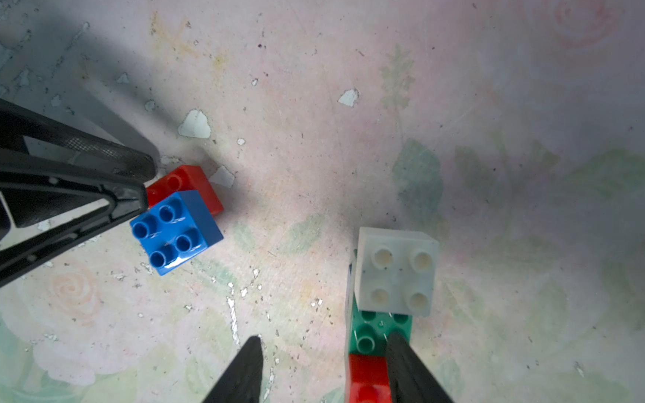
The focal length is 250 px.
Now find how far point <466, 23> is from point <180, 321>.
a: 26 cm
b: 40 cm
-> a
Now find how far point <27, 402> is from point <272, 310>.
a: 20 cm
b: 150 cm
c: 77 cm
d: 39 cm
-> a
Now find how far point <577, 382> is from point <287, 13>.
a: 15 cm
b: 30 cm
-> b
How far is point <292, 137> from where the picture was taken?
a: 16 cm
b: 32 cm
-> a
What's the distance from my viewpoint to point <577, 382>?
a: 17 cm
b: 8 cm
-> a
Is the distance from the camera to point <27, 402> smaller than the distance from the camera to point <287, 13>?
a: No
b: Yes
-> a
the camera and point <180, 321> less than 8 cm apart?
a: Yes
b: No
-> b
